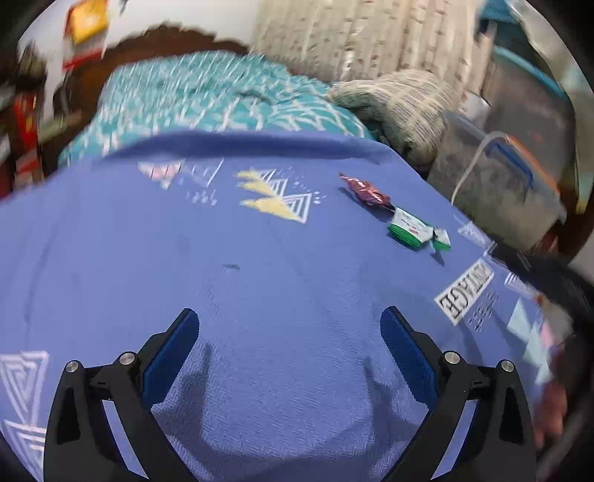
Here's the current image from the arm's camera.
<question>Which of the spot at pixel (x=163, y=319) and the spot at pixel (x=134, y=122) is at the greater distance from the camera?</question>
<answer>Comparing the spot at pixel (x=134, y=122) and the spot at pixel (x=163, y=319), the more distant object is the spot at pixel (x=134, y=122).</answer>
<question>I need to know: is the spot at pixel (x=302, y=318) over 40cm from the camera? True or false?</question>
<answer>False</answer>
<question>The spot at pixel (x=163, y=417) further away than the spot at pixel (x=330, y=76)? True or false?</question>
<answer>False</answer>
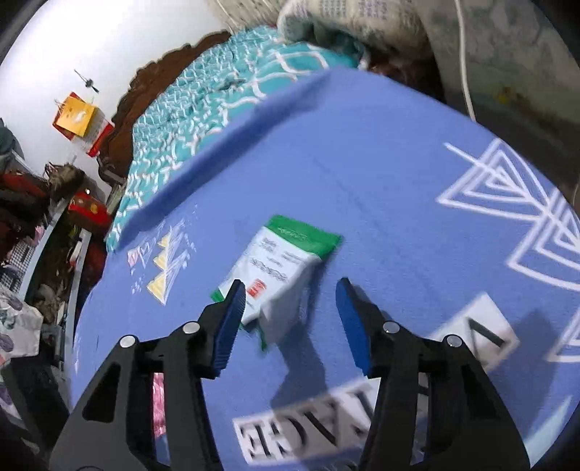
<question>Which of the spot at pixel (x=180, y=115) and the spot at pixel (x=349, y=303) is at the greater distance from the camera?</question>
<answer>Comparing the spot at pixel (x=349, y=303) and the spot at pixel (x=180, y=115), the more distant object is the spot at pixel (x=180, y=115).</answer>
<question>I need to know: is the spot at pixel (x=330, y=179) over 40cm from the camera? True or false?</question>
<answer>False</answer>
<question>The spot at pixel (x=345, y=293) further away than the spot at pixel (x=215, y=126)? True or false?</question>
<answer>False</answer>
